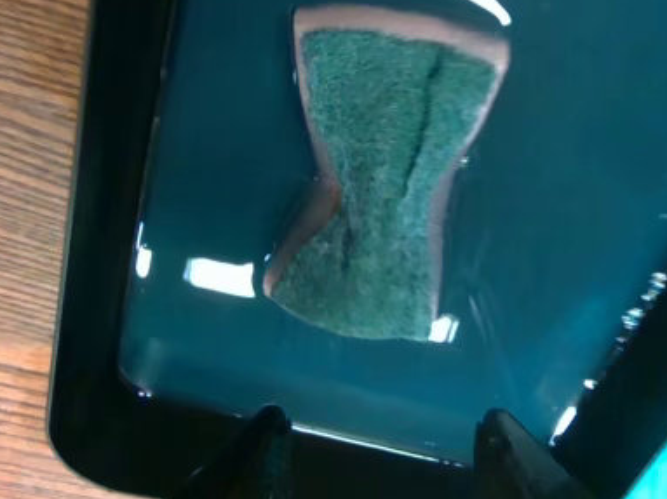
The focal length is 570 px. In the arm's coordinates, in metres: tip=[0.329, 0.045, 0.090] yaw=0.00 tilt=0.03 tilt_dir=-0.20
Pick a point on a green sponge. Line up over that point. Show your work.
Green sponge: at (392, 181)
Spot straight below the gripper: (377, 237)
Offset right in the picture ~ 0.004 m
Offset up in the picture ~ 0.017 m
Picture right, in the arm's axes = (cos(yaw), sin(yaw)) = (cos(0.00), sin(0.00)) = (1.000, 0.000)
Picture up, in the arm's axes = (-sin(yaw), cos(yaw)) = (0.000, 1.000)
Move = offset right * picture right + offset up * picture up = 0.004 * (1.000, 0.000) + 0.017 * (0.000, 1.000) = (0.004, 0.017) m
Target = tip + move = (0.329, 0.045) + (0.004, 0.017) = (0.333, 0.062) m
Length of the move = sqrt(0.004**2 + 0.017**2) = 0.017 m
Lined up to begin with (within 0.02 m)? 0.017 < 0.02, so yes
